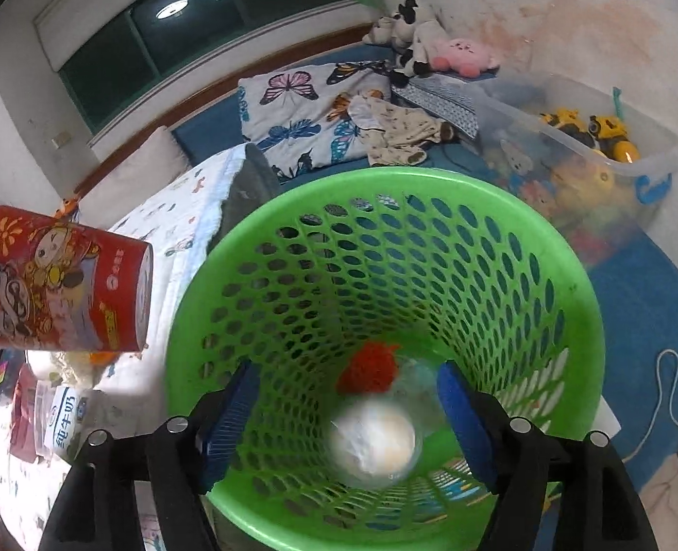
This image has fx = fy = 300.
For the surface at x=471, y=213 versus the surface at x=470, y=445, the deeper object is the surface at x=471, y=213.
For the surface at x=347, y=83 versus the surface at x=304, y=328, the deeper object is the surface at x=347, y=83.
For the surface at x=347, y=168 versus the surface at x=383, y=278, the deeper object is the surface at x=347, y=168.
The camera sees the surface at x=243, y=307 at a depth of 23.8 centimetres.
